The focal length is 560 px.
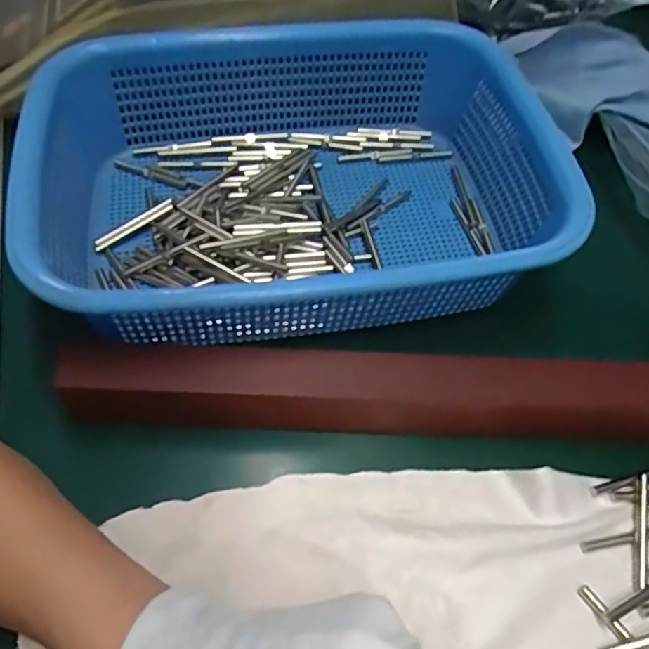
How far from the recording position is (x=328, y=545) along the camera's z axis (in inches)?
9.85

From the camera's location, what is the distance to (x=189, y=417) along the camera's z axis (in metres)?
0.271

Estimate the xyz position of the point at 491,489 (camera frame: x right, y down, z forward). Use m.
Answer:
(0.081, 0.080, 0.272)

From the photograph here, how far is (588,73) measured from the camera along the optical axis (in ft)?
1.485

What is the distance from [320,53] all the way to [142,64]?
113 millimetres

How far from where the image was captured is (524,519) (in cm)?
26.5

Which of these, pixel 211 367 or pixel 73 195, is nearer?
pixel 211 367

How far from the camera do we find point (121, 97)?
35.2 centimetres

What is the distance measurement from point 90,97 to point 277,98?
12.0cm

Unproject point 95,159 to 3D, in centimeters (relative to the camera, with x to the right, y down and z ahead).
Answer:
(-14.9, -10.8, 36.1)

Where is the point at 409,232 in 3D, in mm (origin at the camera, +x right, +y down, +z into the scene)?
(55, -59, 361)

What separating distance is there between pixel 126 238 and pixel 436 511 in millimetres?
235

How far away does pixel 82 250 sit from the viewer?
33.0 cm

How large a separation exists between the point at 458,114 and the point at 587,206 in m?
0.142

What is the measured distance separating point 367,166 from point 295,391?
20.0 cm

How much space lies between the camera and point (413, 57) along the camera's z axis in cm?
37.6

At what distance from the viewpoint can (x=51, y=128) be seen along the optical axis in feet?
1.051

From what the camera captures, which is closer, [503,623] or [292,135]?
[503,623]

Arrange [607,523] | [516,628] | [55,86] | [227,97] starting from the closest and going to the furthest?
1. [516,628]
2. [607,523]
3. [55,86]
4. [227,97]

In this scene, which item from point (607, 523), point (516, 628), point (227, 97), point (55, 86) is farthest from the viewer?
point (227, 97)

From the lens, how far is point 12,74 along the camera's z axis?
1.134 ft

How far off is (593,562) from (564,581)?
1.8 centimetres

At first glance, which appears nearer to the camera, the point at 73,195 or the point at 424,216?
the point at 73,195
